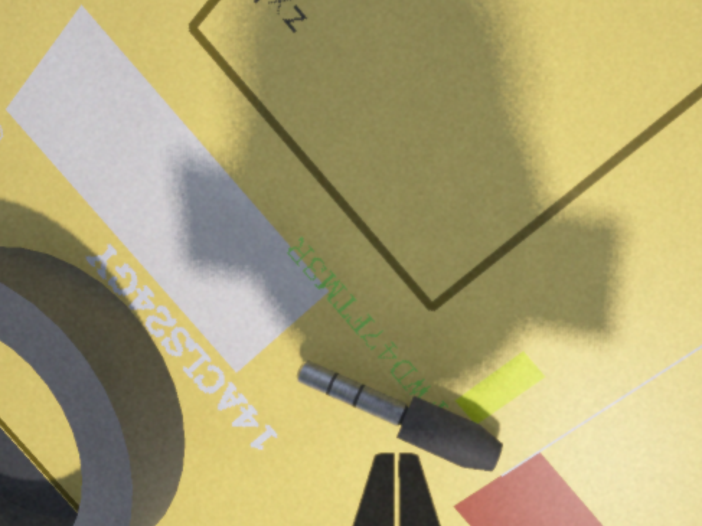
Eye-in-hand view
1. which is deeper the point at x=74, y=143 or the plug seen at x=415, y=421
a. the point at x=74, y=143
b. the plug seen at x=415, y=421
a
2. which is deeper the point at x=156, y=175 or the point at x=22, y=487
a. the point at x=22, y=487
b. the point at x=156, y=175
a
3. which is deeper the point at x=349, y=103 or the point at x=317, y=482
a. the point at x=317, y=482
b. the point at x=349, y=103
a
